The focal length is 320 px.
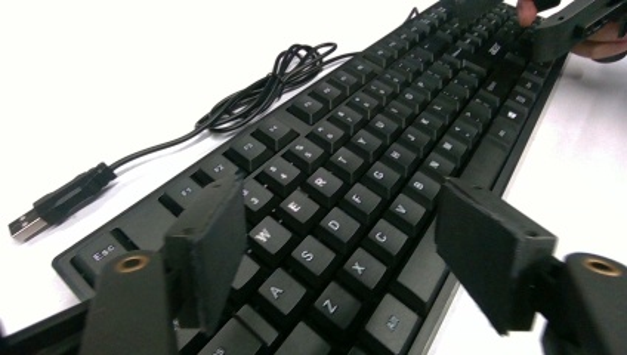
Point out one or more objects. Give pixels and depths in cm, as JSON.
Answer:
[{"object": "USB plug", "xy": [25, 224], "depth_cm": 13.9}]

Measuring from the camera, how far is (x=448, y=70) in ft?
0.76

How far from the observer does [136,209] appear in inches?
5.36

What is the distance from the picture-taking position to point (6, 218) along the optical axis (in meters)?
0.15

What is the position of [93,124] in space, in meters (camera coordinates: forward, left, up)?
(0.190, 0.131, 0.031)

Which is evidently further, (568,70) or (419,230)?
(568,70)

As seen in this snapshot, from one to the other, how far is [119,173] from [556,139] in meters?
0.28

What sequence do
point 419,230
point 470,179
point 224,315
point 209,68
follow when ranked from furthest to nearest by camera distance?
point 209,68 > point 470,179 > point 419,230 > point 224,315

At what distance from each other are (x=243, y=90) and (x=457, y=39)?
191mm

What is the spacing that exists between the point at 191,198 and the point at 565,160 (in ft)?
0.78

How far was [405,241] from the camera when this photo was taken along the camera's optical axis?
14.0 centimetres

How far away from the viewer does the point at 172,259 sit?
65mm

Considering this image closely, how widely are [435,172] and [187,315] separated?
0.14 meters

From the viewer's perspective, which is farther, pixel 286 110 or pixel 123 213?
pixel 286 110

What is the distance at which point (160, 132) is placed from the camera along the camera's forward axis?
192 millimetres

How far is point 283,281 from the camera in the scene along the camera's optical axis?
12.2 cm

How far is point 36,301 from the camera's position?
0.13m

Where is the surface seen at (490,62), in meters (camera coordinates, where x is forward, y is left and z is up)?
(0.249, -0.138, 0.090)
